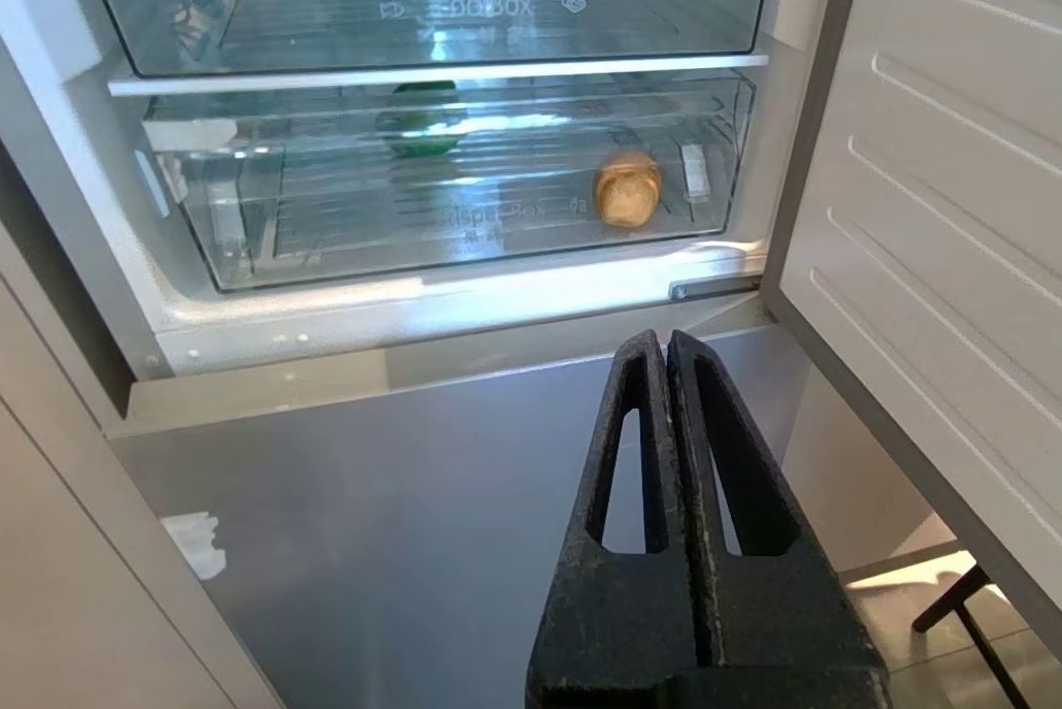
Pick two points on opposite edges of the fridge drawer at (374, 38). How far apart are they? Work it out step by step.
Physical span ≈ 44.4 cm
Edge pixels: (122, 38), (754, 38)
Span in the image = 754 − 122 = 632 px
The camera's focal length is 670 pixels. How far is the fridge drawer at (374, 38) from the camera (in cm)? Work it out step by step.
Depth = focal length × physical span ÷ span in the image = 670 × 44.4 ÷ 632 = 47.1 cm
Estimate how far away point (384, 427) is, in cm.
56.8
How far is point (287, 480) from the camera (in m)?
0.573
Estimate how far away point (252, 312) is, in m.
0.545
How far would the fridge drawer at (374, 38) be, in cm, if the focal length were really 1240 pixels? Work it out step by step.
Depth = focal length × physical span ÷ span in the image = 1240 × 44.4 ÷ 632 = 87.1 cm
